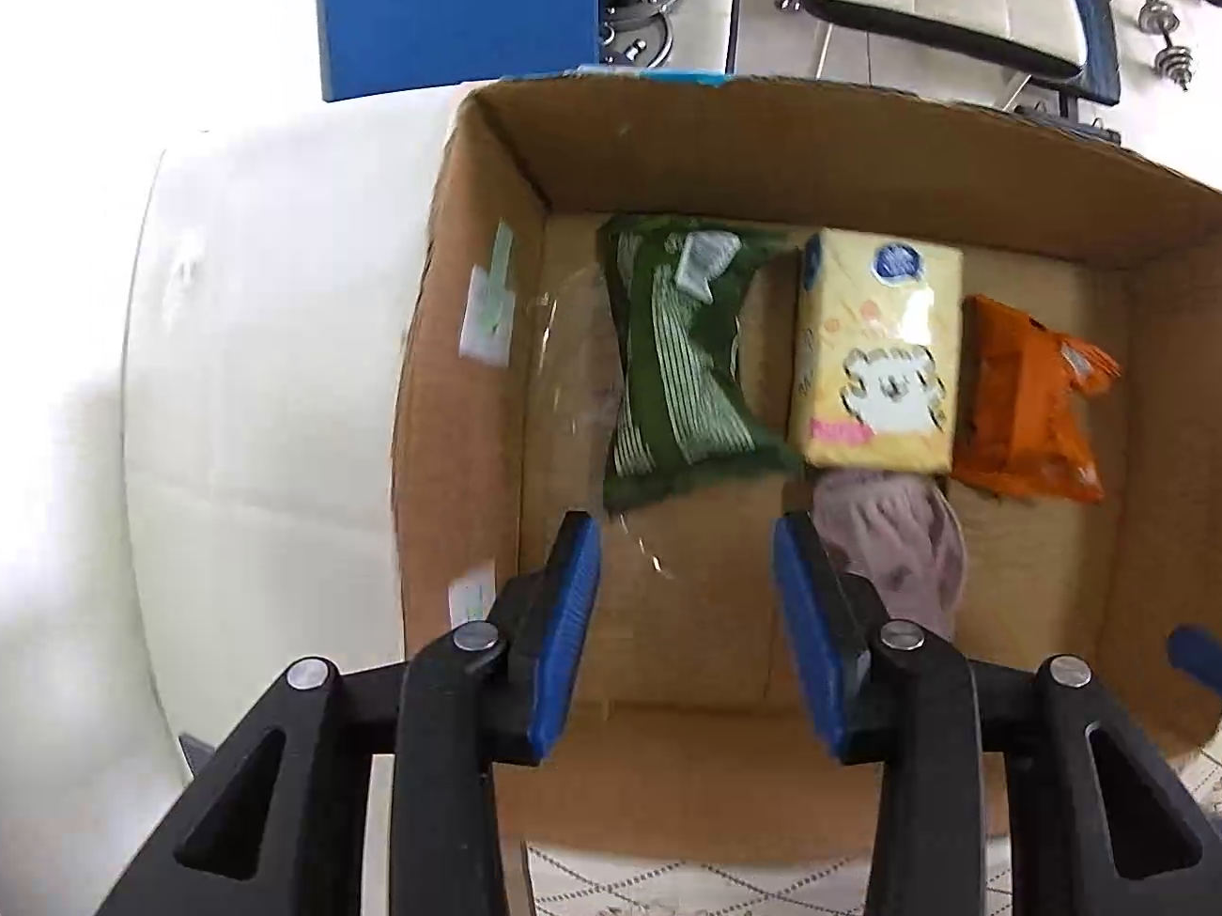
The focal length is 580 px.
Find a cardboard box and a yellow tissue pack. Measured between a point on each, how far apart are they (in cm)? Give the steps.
Cardboard box: at (690, 752), depth ≈ 20.1 cm
Yellow tissue pack: at (878, 302), depth ≈ 20.7 cm
Gap across the image ≈ 19.6 cm
Depth gap = 20.7 - 20.1 = 0.6 cm
Distance = √(gap across the image² + depth gap²) = √(19.6² + 0.6²) = 19.6 cm
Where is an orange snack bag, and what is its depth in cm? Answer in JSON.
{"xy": [1025, 446], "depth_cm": 20.3}
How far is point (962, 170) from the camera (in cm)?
18.2
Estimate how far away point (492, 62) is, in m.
0.49
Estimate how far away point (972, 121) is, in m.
0.15
